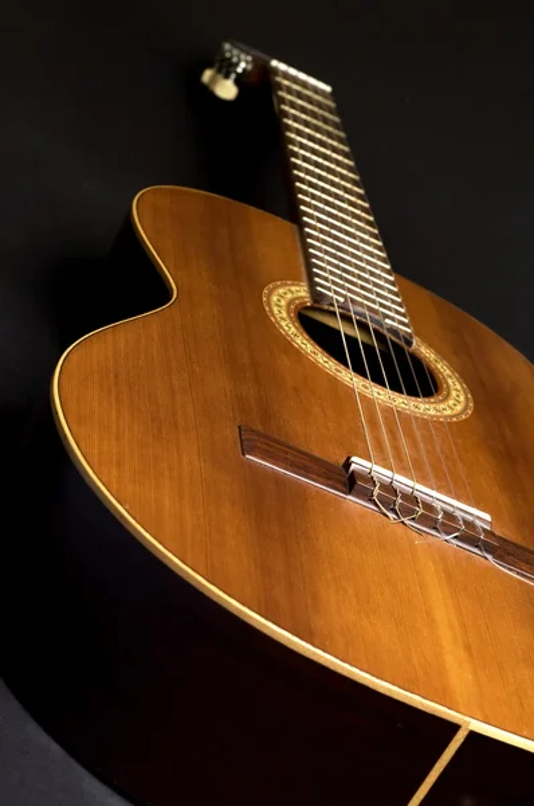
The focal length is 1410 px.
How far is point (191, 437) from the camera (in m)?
0.611
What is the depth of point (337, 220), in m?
0.835
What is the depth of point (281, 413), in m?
0.653
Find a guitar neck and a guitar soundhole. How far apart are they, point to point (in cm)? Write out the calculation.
Guitar neck: at (336, 208), depth ≈ 84.6 cm
Guitar soundhole: at (372, 351), depth ≈ 77.9 cm
Difference across the image ≈ 9.0 cm
Depth difference = 84.6 - 77.9 = 6.7 cm
Straight-line distance = sqrt(difference across the image^2 + depth difference^2) = sqrt(9.0^2 + 6.7^2) = 11.2 cm
